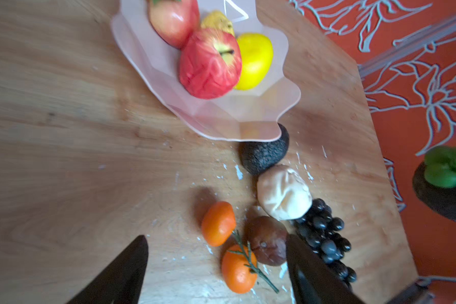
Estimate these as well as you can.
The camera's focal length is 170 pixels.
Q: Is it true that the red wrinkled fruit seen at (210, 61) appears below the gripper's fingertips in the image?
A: no
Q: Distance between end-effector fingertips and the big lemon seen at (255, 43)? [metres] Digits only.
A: 0.227
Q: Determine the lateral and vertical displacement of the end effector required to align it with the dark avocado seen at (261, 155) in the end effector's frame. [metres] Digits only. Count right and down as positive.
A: [0.063, 0.023]
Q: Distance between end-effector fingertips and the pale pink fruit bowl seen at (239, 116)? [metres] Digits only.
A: 0.179
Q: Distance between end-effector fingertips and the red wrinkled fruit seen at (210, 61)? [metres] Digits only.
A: 0.163
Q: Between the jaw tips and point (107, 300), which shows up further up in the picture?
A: the jaw tips
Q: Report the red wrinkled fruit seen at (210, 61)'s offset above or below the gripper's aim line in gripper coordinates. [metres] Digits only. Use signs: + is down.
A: -0.081
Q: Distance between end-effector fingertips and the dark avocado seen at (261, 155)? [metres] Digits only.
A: 0.150
